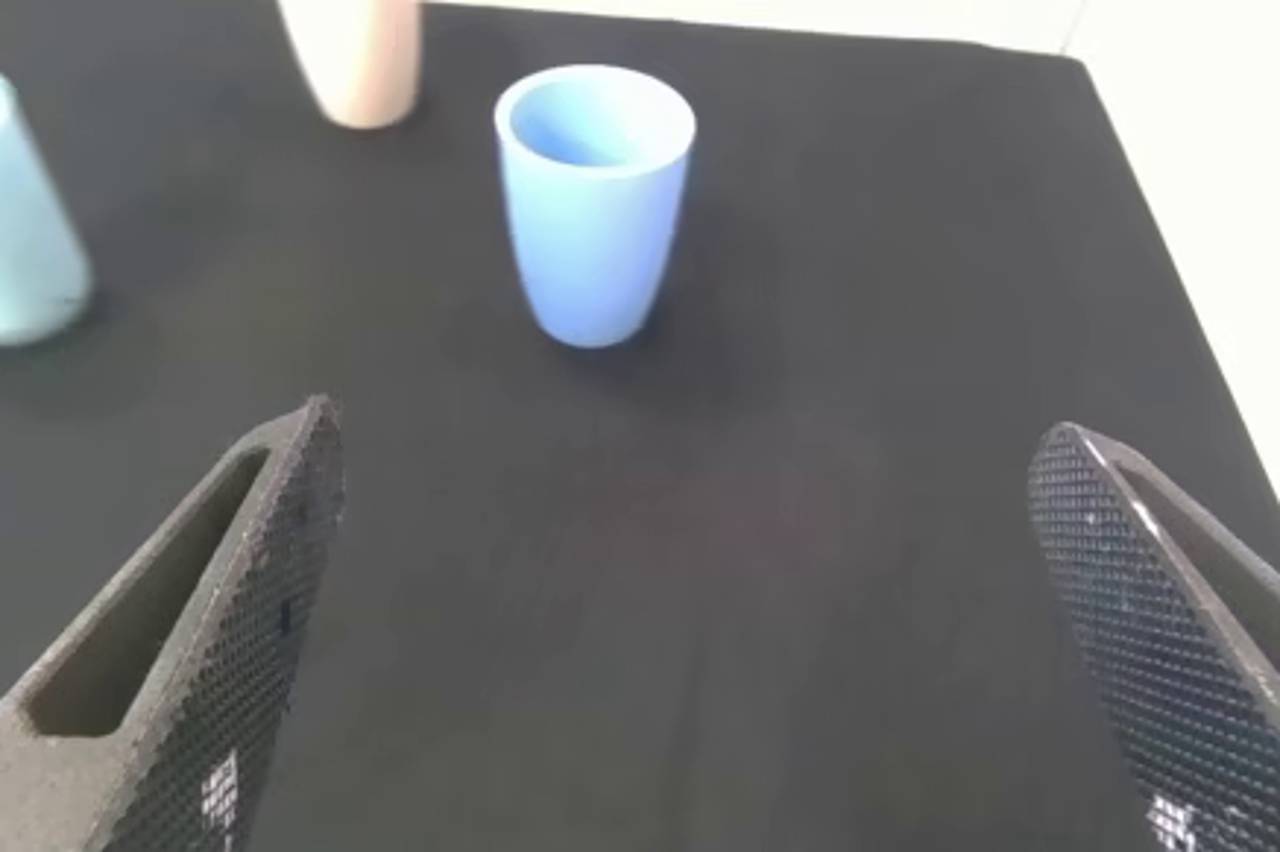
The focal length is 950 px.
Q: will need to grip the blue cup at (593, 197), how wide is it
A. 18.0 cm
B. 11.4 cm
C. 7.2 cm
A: C
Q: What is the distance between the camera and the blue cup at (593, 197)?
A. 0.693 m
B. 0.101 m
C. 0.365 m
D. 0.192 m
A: C
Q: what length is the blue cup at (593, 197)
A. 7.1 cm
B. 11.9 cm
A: B
